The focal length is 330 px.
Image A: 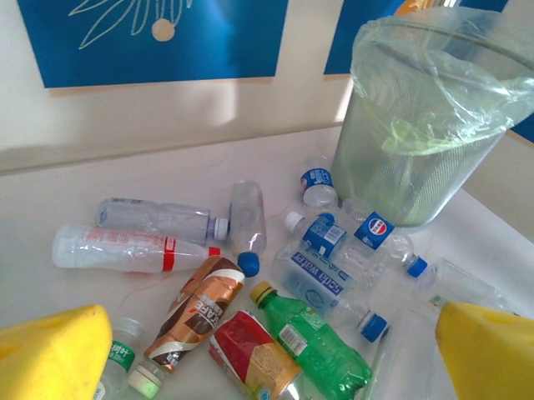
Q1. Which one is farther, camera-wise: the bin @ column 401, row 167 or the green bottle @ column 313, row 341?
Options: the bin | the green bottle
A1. the bin

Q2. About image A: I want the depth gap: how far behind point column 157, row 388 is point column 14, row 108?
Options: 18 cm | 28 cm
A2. 18 cm

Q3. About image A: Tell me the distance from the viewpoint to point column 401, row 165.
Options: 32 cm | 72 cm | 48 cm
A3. 48 cm

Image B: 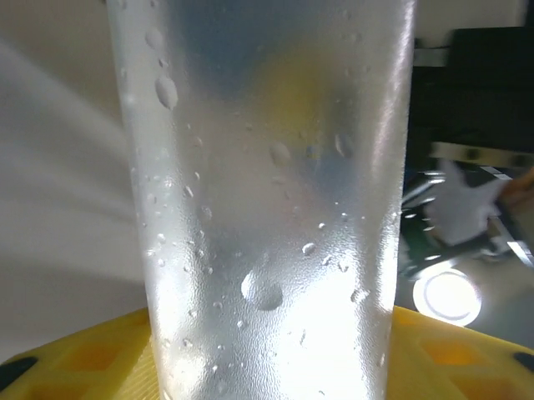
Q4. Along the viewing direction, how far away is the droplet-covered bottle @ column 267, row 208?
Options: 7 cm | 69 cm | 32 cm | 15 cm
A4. 7 cm

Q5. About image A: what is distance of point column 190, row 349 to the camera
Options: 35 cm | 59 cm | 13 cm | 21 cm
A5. 35 cm

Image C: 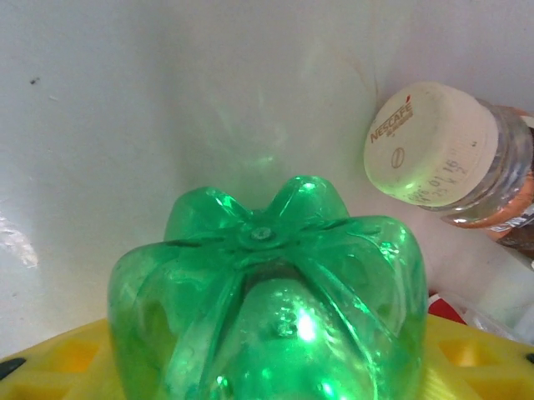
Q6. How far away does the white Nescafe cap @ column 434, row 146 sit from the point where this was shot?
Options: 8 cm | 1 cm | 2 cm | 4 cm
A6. 8 cm

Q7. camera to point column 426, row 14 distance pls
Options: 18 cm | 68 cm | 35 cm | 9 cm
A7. 9 cm

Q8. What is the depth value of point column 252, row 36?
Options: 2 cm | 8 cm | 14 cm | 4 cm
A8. 8 cm

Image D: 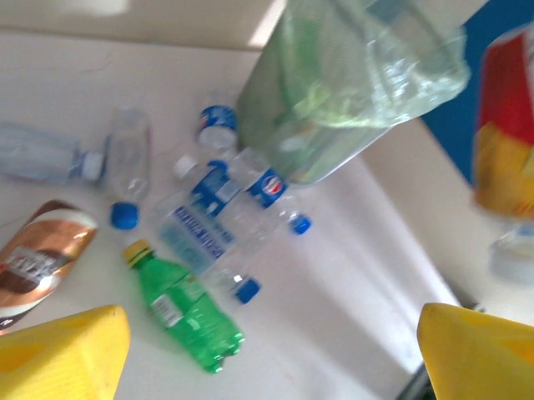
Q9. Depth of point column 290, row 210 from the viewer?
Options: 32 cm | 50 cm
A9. 50 cm

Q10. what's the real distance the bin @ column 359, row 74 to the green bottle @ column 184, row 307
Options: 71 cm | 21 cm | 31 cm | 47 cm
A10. 31 cm

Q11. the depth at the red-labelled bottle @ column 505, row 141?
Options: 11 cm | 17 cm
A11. 17 cm

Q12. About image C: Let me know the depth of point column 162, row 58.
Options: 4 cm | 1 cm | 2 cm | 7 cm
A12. 7 cm

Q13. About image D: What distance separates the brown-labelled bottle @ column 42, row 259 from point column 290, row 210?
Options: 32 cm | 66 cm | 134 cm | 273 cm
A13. 32 cm

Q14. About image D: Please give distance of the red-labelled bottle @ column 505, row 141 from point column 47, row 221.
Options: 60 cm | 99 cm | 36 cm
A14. 36 cm

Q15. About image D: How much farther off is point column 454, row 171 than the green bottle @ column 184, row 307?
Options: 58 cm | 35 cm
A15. 35 cm

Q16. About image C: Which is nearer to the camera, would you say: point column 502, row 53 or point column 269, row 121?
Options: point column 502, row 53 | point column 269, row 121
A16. point column 269, row 121

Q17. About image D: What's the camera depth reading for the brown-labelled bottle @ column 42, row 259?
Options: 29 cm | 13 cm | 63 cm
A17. 29 cm

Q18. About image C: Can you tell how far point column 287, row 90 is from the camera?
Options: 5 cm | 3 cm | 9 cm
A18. 9 cm

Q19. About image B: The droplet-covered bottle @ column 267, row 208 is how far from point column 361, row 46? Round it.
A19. 4 cm.

